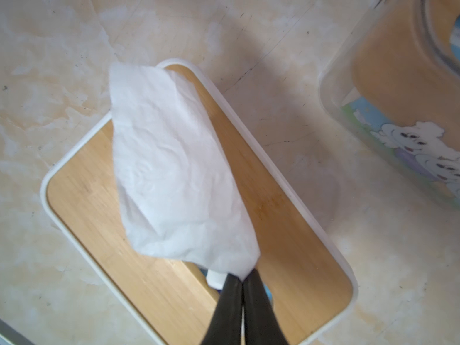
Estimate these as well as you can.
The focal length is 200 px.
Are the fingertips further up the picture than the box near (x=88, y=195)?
No.
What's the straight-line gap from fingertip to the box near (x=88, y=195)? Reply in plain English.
Right now, the box near (x=88, y=195) is 10 centimetres from the gripper tips.
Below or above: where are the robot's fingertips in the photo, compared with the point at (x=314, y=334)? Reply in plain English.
The robot's fingertips appear above the point at (x=314, y=334) in the photo.
